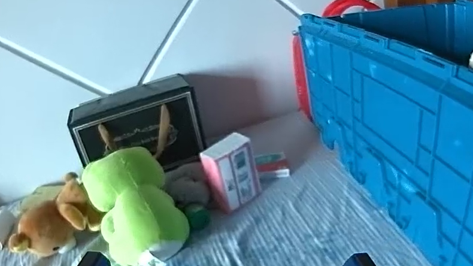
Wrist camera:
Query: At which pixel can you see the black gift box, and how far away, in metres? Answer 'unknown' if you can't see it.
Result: (139, 122), 0.76m
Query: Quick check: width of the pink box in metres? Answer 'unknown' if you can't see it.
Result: 0.09
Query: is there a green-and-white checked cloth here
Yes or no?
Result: No.
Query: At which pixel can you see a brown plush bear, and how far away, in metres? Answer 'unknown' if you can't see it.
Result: (50, 219), 0.59m
